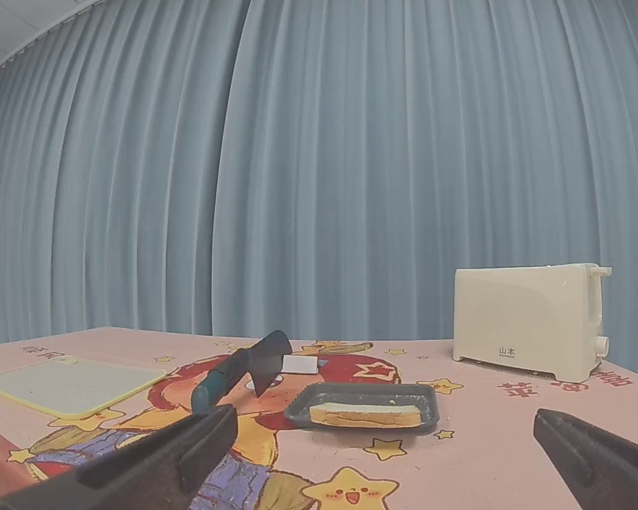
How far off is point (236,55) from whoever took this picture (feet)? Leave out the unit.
4.6
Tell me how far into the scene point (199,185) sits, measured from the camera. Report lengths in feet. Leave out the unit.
4.4
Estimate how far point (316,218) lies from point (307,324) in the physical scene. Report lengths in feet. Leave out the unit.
1.3
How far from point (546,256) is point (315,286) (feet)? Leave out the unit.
3.0
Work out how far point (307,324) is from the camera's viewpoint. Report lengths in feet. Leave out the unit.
4.0
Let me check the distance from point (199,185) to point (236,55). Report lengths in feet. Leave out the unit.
2.2
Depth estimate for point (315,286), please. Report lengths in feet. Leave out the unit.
4.0
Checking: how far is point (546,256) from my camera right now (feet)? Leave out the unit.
3.3
